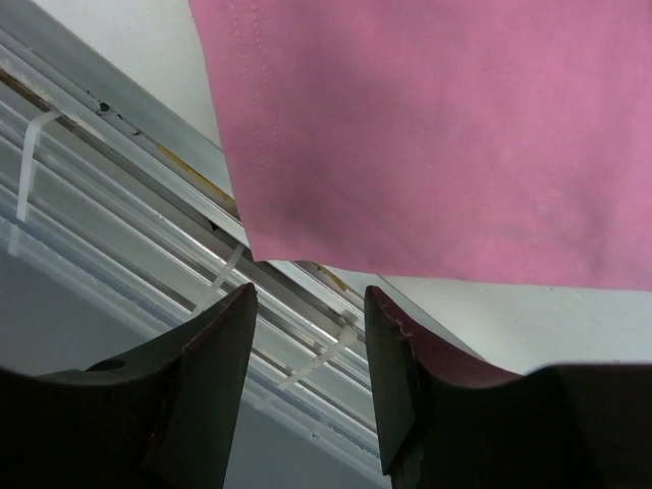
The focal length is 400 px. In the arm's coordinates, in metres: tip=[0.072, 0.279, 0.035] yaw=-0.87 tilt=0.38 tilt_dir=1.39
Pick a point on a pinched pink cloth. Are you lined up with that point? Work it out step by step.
Pinched pink cloth: at (465, 140)
Spot straight below the gripper: (325, 259)
Gap right in the image ≈ 0.046 m
Gap up in the image ≈ 0.056 m
Image right, in the arm's axes = (cos(yaw), sin(yaw)) = (cos(-0.87), sin(-0.87)) = (0.645, -0.764)
Image up, in the arm's axes = (-sin(yaw), cos(yaw)) = (0.764, 0.645)
Move = gap right * image right + gap up * image up = 0.046 * (0.645, -0.764) + 0.056 * (0.764, 0.645) = (0.072, 0.001) m
Goal = tip + move = (0.072, 0.279) + (0.072, 0.001) = (0.144, 0.280) m
Length of the move = sqrt(0.072^2 + 0.001^2) = 0.072 m
Lined up (within 0.02 m)? 0.072 >= 0.02, so no
